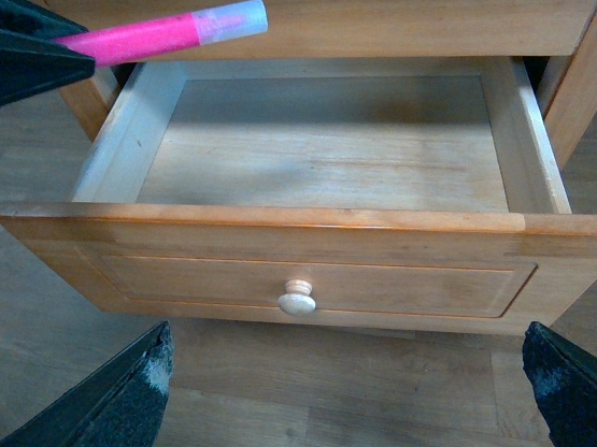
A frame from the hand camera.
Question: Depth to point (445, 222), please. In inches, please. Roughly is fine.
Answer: 9 inches

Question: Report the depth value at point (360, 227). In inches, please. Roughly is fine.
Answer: 9 inches

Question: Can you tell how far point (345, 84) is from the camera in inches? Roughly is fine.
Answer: 18 inches

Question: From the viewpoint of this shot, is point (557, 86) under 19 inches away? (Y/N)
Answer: Y

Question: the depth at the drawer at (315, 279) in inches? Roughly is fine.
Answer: 11 inches

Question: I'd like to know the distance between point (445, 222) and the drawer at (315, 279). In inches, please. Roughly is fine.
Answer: 4 inches

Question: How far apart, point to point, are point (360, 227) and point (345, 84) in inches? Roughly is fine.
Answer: 11 inches

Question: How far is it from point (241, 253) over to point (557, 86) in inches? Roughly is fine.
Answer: 10 inches

